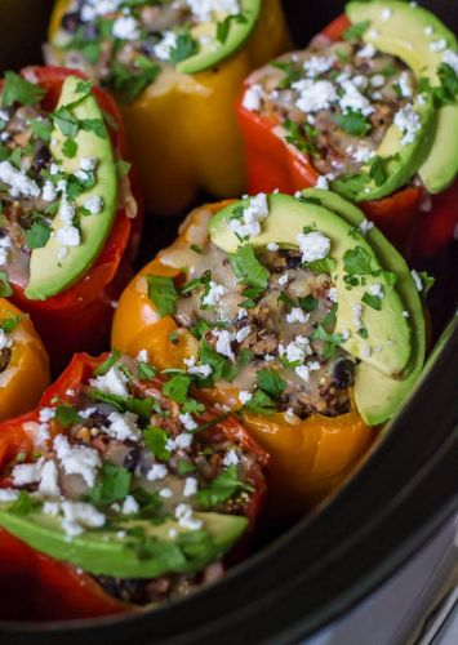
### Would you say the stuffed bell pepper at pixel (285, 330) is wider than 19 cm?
No

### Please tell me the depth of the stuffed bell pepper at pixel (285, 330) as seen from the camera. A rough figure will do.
Its depth is about 41 cm.

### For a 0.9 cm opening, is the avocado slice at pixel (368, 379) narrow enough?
No

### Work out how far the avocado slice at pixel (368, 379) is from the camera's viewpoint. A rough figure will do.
I'd say 40 cm.

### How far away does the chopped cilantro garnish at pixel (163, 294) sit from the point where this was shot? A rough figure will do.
Looks like 42 cm.

